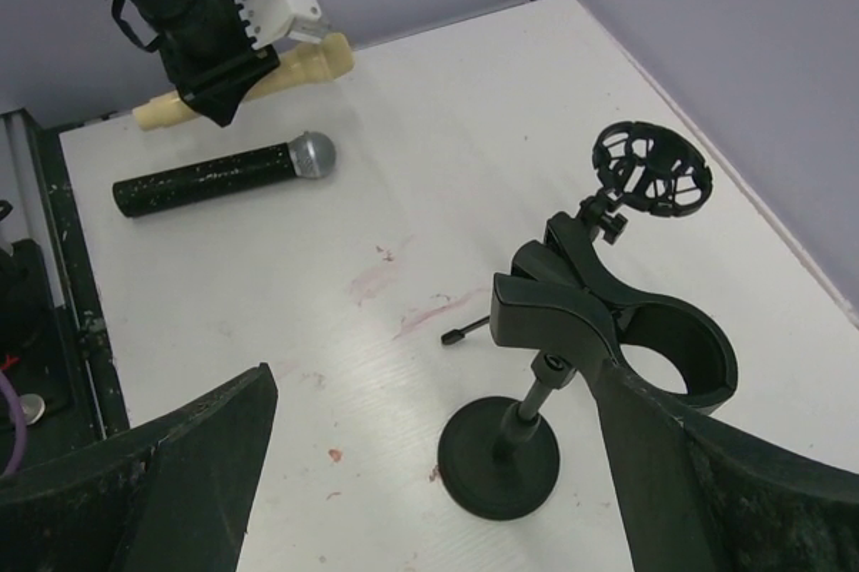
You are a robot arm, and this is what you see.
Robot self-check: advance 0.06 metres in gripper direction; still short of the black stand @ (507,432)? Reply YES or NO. YES
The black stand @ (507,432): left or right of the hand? right
